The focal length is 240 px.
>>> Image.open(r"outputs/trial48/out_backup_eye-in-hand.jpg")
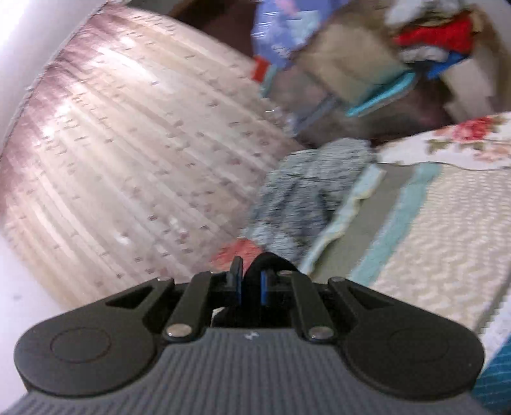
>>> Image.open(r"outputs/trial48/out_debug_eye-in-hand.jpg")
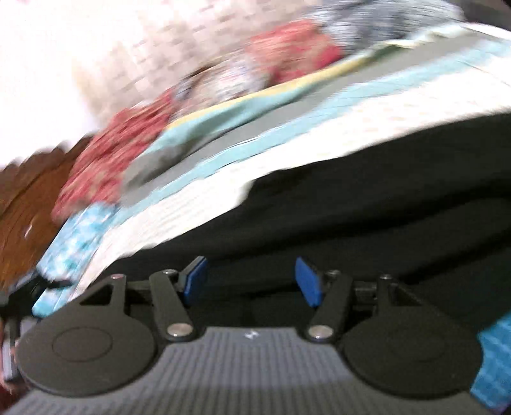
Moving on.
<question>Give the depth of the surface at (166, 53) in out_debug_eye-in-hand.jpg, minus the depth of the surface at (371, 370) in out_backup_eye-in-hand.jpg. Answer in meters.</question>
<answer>1.06 m.</answer>
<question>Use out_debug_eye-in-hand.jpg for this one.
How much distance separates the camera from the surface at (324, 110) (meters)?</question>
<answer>0.49 m.</answer>
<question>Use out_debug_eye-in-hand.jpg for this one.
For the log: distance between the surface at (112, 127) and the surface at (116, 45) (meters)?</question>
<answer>0.56 m.</answer>
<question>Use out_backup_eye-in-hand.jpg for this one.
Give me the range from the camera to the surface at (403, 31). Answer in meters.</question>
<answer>0.36 m.</answer>
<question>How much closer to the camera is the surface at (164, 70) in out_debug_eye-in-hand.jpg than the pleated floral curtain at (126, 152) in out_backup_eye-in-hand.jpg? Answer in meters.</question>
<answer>0.18 m.</answer>
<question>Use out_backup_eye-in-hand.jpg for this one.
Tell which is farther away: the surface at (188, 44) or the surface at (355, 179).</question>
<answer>The surface at (188, 44).</answer>
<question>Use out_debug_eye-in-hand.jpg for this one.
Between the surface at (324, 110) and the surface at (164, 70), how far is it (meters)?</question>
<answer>1.12 m.</answer>
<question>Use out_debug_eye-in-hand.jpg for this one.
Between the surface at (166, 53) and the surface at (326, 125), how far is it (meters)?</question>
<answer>1.16 m.</answer>
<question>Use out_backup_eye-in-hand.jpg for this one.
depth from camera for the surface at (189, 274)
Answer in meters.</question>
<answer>1.43 m.</answer>
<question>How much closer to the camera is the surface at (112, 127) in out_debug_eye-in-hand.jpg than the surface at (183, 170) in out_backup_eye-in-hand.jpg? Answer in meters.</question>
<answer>0.35 m.</answer>
